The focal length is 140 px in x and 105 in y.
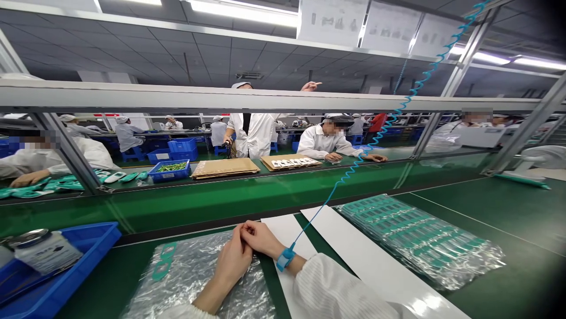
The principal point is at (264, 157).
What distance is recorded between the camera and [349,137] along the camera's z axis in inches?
189.31

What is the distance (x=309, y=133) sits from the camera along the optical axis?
1.266 meters

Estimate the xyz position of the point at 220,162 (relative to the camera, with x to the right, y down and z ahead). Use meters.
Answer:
(-0.318, 0.046, 1.006)

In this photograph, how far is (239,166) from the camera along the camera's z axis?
0.926 metres

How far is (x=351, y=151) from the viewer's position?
4.020 feet

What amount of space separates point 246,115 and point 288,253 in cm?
130.4

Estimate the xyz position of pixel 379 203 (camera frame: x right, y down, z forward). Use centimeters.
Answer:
(41.1, 21.9, 49.1)

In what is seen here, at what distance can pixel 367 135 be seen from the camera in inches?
221.50

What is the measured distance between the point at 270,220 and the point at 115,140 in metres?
5.771

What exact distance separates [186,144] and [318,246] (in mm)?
3464

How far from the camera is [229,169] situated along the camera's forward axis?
0.886m

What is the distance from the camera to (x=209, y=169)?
2.832 feet

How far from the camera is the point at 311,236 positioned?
38.9 centimetres

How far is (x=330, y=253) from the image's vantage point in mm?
345

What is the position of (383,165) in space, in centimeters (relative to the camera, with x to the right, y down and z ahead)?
(98.4, 8.6, 113.1)
